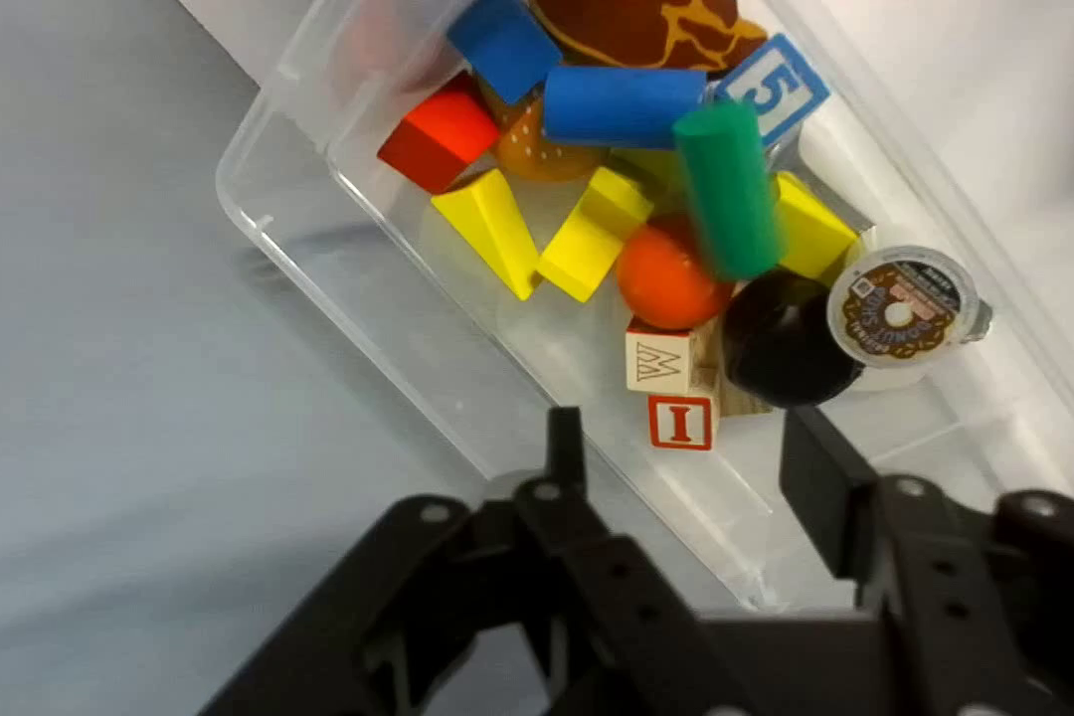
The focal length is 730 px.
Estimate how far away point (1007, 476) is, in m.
0.367
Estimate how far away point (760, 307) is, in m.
0.309
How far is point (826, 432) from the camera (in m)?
0.148
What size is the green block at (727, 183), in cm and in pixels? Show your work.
Physical size ≈ 6.8 cm
Edges: (711, 104), (748, 279)
Size in the image = √((748 - 711)² + (279 - 104)²) = 179 px
